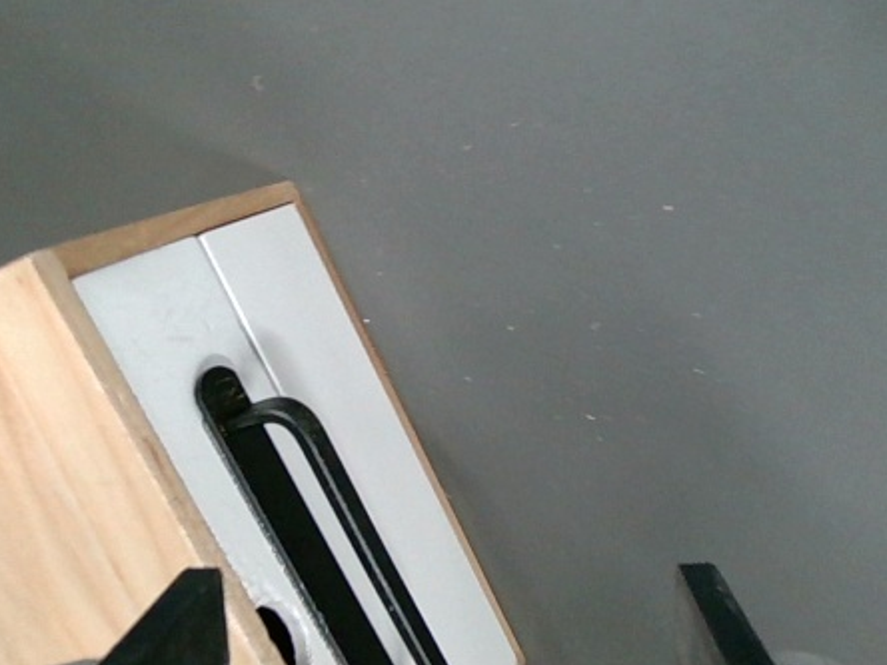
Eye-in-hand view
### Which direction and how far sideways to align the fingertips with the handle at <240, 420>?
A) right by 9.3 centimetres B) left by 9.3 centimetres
B)

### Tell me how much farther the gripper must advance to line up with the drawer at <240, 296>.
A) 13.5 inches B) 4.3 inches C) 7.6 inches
C)

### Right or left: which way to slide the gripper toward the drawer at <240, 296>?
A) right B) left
B)

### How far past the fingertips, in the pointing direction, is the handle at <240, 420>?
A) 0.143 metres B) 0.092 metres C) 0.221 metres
A)

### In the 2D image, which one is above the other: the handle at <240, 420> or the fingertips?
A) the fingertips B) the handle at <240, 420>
B)

